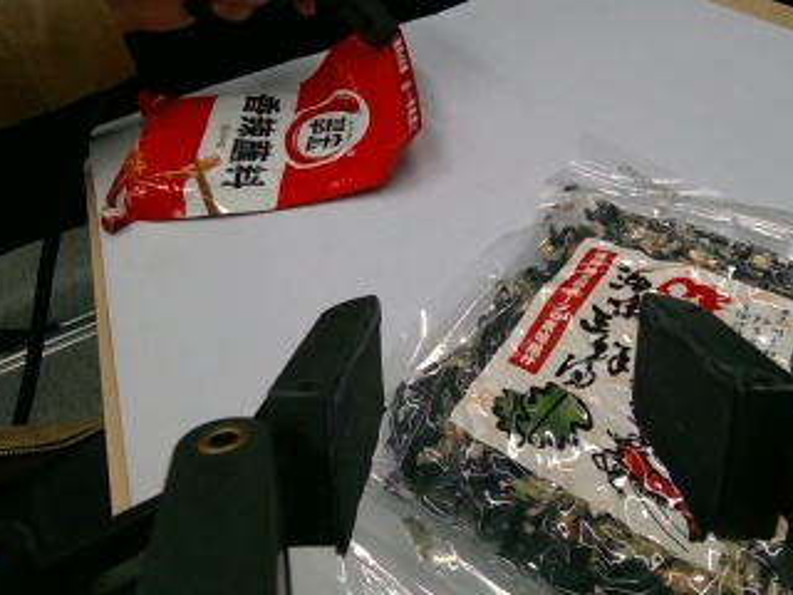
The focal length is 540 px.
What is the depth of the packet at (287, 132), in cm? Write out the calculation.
Real span ≈ 20.2 cm
Endpoints: (114, 182), (416, 96)
Apparent span = √((416 − 114)² + (182 − 96)²) = 314 px
Depth = focal length × real span / apparent span = 540 × 20.2 / 314 = 34.7 cm
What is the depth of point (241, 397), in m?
0.24
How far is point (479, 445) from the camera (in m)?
0.20
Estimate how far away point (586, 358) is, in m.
0.21
